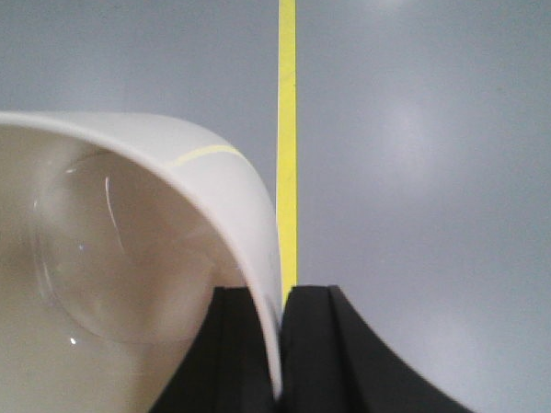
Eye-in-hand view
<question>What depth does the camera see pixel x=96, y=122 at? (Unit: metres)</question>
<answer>0.098 m.</answer>
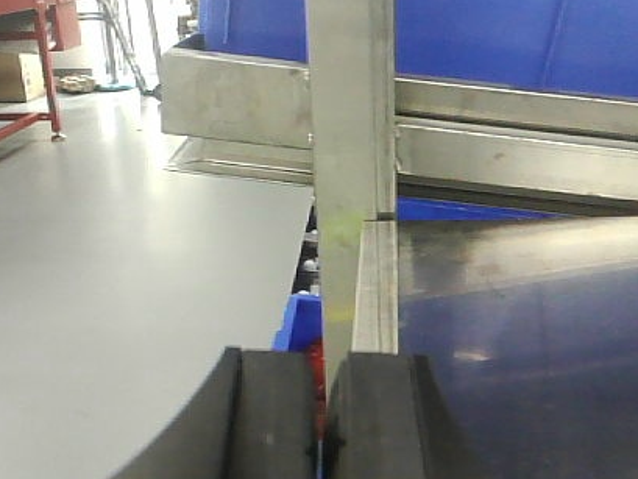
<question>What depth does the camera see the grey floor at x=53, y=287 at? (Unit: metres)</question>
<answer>1.921 m.</answer>
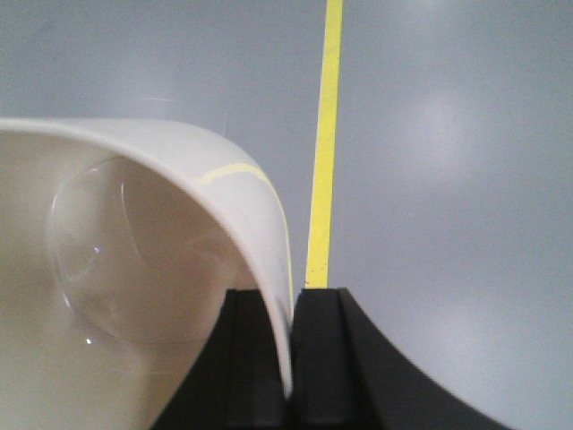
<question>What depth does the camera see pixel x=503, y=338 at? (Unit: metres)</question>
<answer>1.027 m.</answer>
